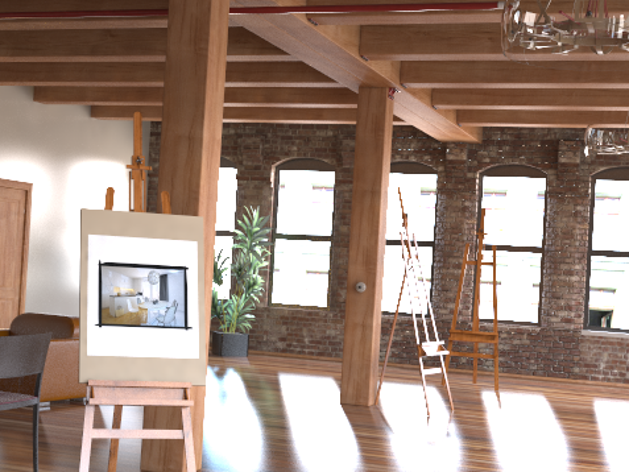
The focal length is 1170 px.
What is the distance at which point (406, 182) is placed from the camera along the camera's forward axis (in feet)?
53.8

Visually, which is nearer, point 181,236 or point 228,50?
point 181,236

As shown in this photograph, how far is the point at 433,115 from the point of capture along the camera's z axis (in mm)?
13217

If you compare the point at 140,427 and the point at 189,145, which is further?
the point at 140,427

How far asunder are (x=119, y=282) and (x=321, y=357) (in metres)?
10.3

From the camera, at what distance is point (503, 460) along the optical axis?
853 cm

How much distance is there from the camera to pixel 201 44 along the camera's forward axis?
7.14 m

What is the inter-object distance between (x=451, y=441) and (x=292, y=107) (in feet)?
21.1

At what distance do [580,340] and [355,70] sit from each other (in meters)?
6.50

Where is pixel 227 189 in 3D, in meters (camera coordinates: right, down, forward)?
(-1.29, -0.69, 17.19)

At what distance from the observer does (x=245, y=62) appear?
11.8 meters

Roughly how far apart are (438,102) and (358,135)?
5.35 ft

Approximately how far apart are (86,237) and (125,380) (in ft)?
2.62

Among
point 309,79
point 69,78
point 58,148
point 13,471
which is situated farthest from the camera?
point 58,148

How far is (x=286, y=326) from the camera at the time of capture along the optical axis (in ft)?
54.6

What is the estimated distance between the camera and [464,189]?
16.0 metres

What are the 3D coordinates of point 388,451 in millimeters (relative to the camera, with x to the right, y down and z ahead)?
(536, 1576, 8582)

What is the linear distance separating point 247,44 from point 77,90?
443 centimetres

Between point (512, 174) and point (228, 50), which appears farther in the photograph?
point (512, 174)

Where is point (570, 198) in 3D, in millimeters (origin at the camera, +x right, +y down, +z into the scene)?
(3343, -493, 15535)

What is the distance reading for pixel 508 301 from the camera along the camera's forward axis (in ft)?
52.1

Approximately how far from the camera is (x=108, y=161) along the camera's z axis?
1615 centimetres

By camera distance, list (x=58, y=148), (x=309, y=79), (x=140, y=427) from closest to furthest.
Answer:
(x=140, y=427) → (x=309, y=79) → (x=58, y=148)
